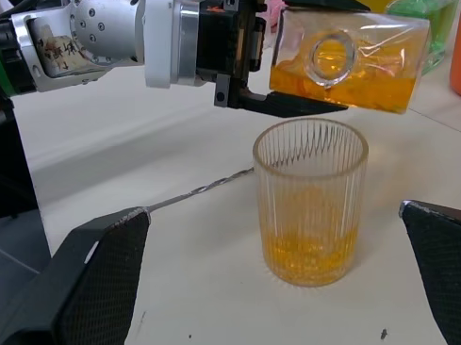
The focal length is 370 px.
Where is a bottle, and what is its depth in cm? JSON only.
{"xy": [360, 59], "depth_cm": 22.3}
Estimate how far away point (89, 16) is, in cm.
25.6
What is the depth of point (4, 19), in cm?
26.7
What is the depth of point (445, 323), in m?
0.083
